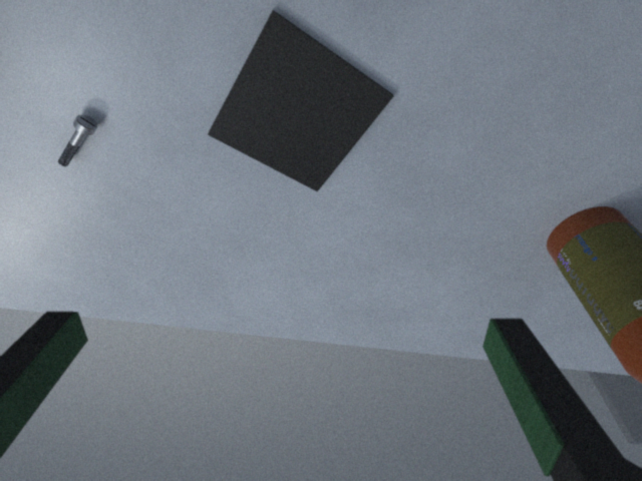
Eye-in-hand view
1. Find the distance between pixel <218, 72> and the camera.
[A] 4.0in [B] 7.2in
[B]
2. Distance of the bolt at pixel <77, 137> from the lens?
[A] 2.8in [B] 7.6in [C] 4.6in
[B]
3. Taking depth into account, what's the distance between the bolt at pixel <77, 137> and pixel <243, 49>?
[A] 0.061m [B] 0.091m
[B]
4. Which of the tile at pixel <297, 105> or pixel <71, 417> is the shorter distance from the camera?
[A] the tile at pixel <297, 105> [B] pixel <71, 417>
[A]
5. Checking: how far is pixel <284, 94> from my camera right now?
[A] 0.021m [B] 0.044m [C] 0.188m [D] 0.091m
[C]
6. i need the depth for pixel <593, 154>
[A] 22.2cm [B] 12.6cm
[A]
